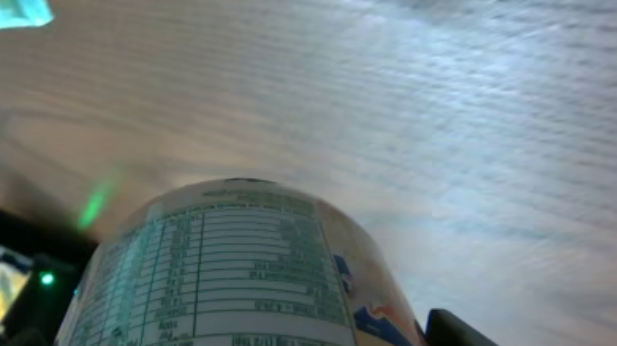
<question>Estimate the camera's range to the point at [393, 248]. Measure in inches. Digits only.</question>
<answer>9.1</answer>
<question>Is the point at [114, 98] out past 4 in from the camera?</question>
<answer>Yes.</answer>
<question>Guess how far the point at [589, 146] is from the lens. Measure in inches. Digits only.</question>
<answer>5.7</answer>
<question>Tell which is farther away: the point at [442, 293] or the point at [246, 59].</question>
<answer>point at [442, 293]</answer>
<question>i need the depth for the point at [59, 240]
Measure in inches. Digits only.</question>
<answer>17.4</answer>
